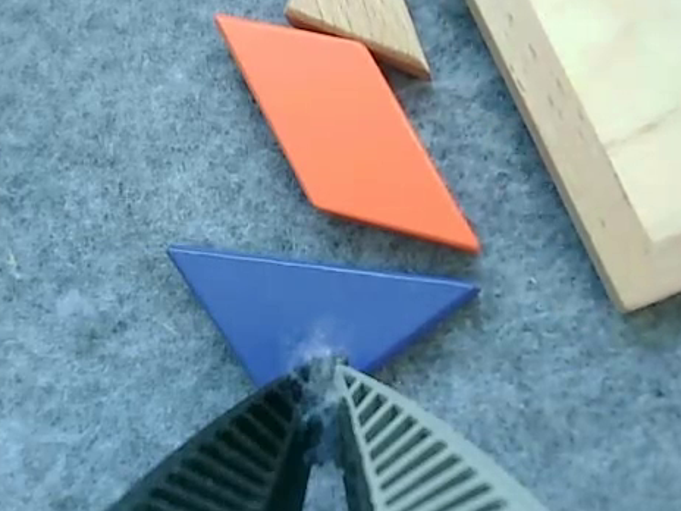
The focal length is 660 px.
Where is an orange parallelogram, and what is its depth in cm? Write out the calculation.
Location: (351, 146)
Opposite edges: (292, 165), (398, 104)
Size in pixels = sqrt((398 - 292)^2 + (165 - 104)^2) = 122 px
Physical size ≈ 2.5 cm
Depth = focal length * physical size / size in pixels = 660 * 2.5 / 122 = 13.5 cm
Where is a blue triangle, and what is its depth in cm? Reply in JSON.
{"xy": [283, 313], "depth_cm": 13.4}
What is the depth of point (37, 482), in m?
0.151
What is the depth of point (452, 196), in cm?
13.9
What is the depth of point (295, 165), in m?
0.137
